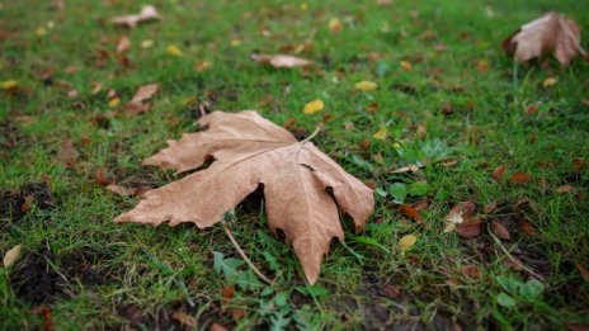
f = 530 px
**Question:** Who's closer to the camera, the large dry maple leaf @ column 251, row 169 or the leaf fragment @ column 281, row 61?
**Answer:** Closer: the large dry maple leaf

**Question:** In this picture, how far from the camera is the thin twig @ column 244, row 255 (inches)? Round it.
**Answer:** I'd estimate 16 inches.

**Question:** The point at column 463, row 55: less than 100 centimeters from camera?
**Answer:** Yes.

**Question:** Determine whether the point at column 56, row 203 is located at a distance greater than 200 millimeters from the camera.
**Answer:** Yes.

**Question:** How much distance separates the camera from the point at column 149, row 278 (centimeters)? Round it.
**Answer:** Its depth is about 40 centimeters.

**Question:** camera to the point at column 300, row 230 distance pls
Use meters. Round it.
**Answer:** Close to 0.38 meters.

